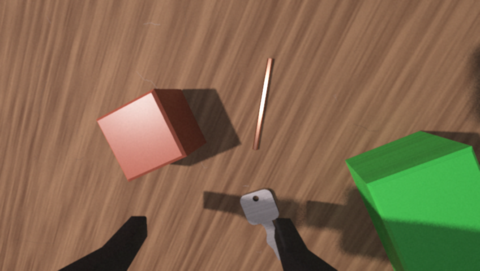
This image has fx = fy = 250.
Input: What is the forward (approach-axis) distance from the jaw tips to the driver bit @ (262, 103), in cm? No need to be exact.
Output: 3 cm or so.
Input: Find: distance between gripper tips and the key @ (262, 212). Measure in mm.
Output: The gap is 40 mm.
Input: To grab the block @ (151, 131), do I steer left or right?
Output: Hmm, left.
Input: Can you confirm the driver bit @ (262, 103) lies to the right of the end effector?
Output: yes
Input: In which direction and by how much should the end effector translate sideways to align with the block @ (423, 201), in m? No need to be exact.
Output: 0.09 m to the right.
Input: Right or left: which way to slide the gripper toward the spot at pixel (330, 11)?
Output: Right, I think.
